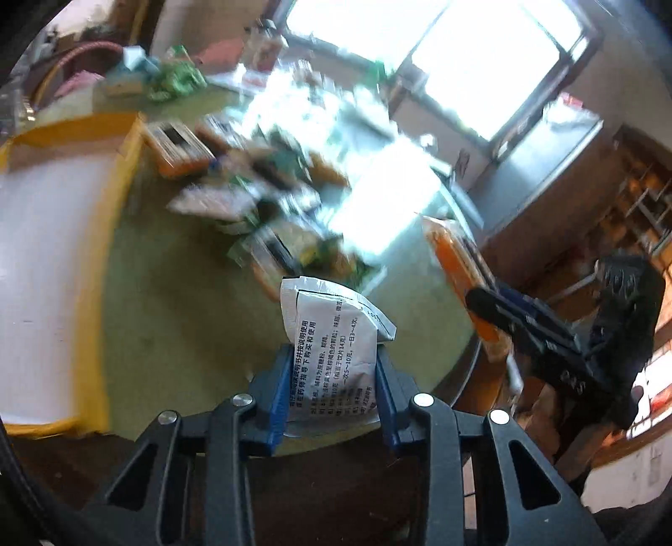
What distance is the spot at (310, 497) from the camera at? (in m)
0.149
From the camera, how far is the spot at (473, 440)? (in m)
0.062
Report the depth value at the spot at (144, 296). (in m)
0.171
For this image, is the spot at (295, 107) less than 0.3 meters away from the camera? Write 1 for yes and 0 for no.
0
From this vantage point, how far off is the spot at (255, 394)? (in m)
0.080
